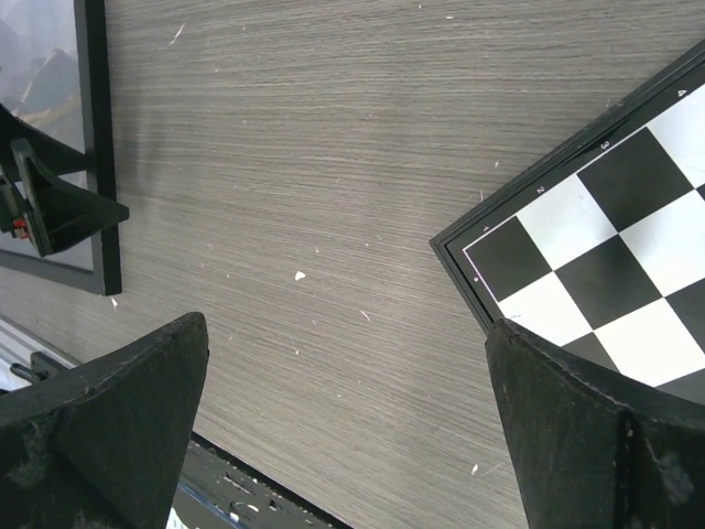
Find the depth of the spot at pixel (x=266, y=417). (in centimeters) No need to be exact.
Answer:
~42 centimeters
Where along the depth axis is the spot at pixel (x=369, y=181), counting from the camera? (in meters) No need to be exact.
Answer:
~0.33 meters
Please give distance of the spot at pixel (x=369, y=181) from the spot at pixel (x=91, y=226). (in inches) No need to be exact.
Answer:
~11 inches
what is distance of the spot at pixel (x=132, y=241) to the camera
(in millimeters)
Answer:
~498 millimeters
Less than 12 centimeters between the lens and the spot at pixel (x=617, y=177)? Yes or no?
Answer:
no
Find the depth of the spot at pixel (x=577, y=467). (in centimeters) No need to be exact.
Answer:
~9 centimeters
